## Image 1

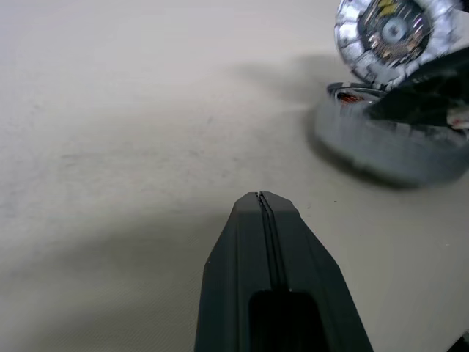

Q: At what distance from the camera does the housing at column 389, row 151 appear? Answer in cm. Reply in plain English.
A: Its depth is about 15.0 cm.
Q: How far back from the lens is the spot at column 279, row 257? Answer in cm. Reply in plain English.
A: About 6.5 cm from the camera.
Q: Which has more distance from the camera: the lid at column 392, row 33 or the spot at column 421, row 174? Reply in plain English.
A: The farther one is the lid at column 392, row 33.
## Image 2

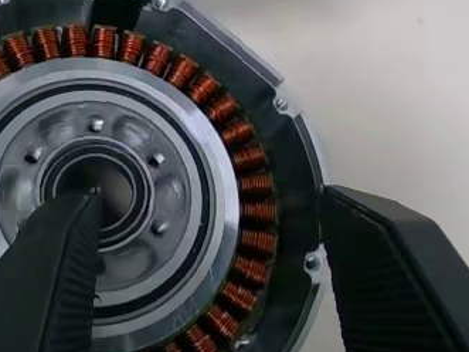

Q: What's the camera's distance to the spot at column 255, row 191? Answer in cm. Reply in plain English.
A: It's about 11.6 cm away.
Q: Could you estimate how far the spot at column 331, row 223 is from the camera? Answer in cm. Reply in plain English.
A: Estimated at 10.7 cm.
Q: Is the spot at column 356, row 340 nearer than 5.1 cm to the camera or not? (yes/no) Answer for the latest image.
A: no
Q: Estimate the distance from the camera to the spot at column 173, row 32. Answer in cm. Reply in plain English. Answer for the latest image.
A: I'd say 11.9 cm.
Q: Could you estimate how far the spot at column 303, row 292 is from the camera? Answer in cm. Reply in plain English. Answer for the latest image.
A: Estimated at 10.9 cm.
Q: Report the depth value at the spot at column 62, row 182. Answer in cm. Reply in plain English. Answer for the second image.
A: I'd estimate 10.2 cm.
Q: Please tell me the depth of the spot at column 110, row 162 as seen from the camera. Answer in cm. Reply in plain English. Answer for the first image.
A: The depth is 15.3 cm.
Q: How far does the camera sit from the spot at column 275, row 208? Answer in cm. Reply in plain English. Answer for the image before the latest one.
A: 8.1 cm or so.
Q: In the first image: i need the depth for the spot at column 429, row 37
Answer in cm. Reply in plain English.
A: Looks like 17.3 cm.
